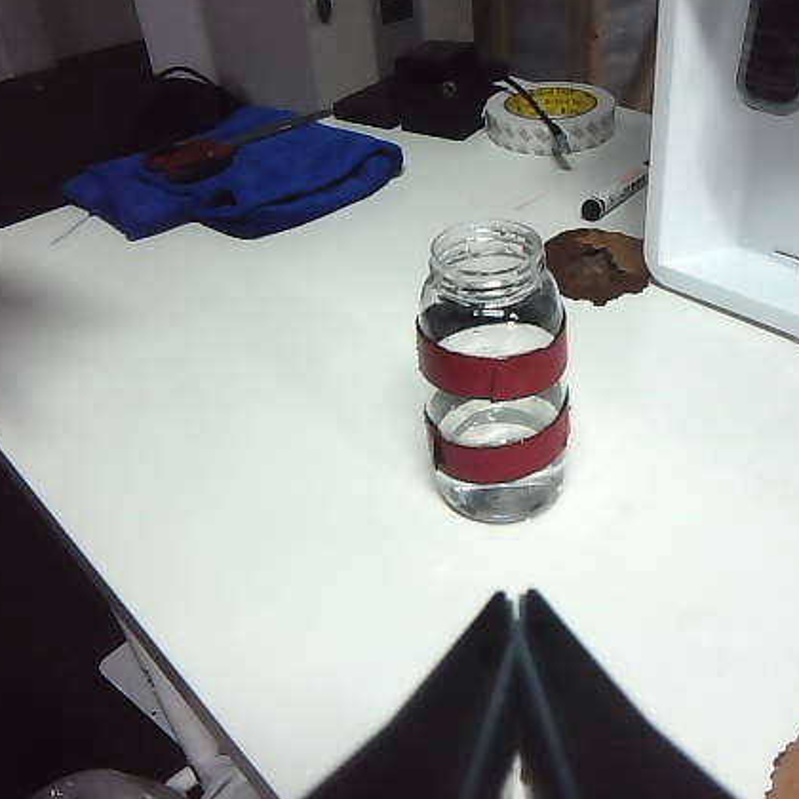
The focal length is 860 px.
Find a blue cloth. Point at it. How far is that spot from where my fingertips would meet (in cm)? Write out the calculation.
Where the fingertips would meet: at (418, 723), depth ~ 9.6 cm
Blue cloth: at (284, 179), depth ~ 65.1 cm
Ahead = object depth - fingertip depth = 65.1 - 9.6 = 55.5 cm
Right of the fingertips ~ -15.3 cm
Down from the fingertips ~ -19.3 cm
Total distance = sqrt(ahead**2 + right**2 + down**2) = sqrt(55.5**2 + (-15.3)**2 + (-19.3)**2) = 60.7 cm
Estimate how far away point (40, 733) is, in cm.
115.1
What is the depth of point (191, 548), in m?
0.398
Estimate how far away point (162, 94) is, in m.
2.137
